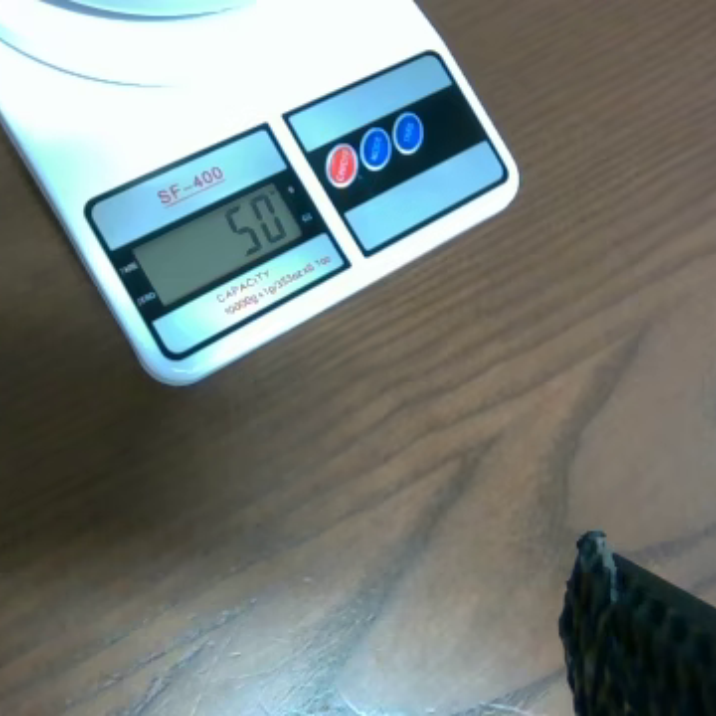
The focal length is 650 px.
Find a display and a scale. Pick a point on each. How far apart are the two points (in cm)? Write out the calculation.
Display: pixel (249, 227), depth ~ 20.4 cm
Scale: pixel (263, 150), depth ~ 21.0 cm
Gap across the image ~ 2.7 cm
Depth gap = 21.0 - 20.4 = 0.6 cm
Total distance = sqrt(gap across the image**2 + depth gap**2) = sqrt(2.7**2 + 0.6**2) = 2.8 cm
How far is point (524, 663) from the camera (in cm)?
19.7
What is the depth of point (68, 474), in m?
0.191
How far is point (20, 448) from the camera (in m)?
0.191
